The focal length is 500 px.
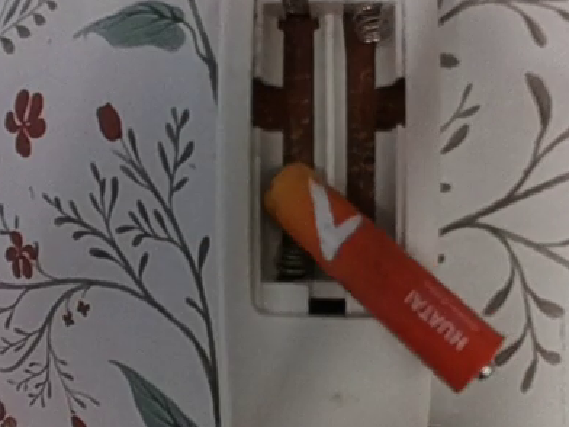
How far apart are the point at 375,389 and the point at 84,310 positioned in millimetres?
78

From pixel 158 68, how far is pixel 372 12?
0.052 m

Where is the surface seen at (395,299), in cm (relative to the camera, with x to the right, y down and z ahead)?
(1.5, 1.2, 6.8)

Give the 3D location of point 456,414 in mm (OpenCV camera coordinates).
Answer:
(35, 42, 93)

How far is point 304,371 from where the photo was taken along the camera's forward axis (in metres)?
0.075

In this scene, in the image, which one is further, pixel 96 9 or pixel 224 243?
pixel 96 9

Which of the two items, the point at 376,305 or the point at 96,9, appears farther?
the point at 96,9

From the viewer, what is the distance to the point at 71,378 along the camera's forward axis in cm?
12.1

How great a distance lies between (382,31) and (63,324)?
0.342 feet

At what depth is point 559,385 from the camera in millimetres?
86

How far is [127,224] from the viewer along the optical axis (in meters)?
0.111

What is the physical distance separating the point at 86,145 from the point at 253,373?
7.0 centimetres

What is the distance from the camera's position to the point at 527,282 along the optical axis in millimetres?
87

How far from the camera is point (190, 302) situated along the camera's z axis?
4.24 inches

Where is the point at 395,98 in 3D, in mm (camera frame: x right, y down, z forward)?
(18, -18, 76)

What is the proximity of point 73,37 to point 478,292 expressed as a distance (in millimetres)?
111

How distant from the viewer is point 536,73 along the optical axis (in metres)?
0.083

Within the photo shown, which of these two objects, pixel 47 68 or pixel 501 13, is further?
pixel 47 68

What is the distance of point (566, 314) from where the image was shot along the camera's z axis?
0.085 m

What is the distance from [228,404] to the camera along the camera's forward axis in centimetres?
7.7
